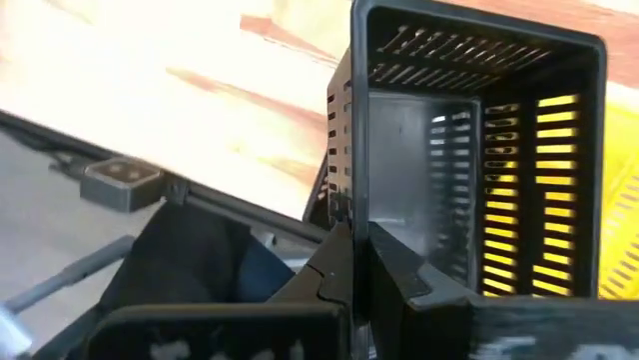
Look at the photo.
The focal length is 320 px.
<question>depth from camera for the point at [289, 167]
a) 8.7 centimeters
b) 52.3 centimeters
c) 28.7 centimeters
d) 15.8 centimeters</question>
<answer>c</answer>
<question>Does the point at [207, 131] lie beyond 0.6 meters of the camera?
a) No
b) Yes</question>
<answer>a</answer>
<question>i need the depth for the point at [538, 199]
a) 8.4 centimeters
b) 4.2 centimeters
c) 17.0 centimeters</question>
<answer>c</answer>
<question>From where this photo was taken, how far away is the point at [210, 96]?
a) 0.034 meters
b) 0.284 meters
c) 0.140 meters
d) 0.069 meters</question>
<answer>b</answer>
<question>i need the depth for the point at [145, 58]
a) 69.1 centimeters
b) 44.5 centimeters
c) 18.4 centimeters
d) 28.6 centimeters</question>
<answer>d</answer>
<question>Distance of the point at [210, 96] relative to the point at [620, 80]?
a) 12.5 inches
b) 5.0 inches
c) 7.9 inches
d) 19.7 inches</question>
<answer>a</answer>
